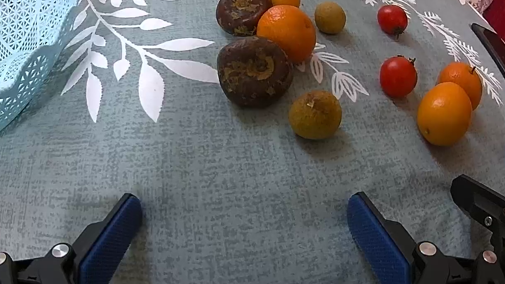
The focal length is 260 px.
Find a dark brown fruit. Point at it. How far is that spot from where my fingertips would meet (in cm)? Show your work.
Where the fingertips would meet: pixel (242, 191), depth ≈ 13.1 cm
Dark brown fruit: pixel (256, 71), depth ≈ 13.4 cm
Forward = object depth - fingertip depth = 13.4 - 13.1 = 0.3 cm
Right of the fingertips ≈ 0.7 cm
Down from the fingertips ≈ -6.4 cm
Straight-line distance = √(forward² + right² + down²) = √(0.3² + 0.7² + (-6.4)²) = 6.4 cm
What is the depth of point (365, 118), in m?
0.141
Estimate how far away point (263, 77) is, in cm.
13.5
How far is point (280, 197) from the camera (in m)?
0.113
